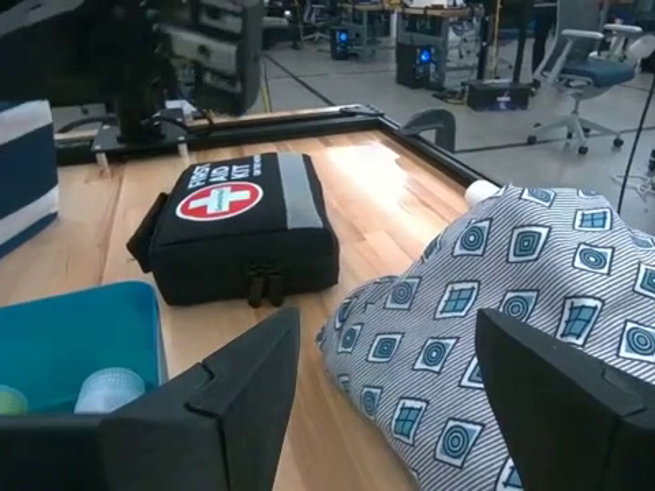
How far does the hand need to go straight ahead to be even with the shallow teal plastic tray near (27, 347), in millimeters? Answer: About 109 mm.
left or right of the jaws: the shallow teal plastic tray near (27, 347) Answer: My answer: left.
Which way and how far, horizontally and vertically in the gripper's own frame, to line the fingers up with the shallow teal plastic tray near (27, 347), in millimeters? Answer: Move 187 mm left and 79 mm down.
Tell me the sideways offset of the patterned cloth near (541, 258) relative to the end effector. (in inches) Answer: 3 in right, approximately.
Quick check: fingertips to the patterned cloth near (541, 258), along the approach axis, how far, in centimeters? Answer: Around 8 cm forward.
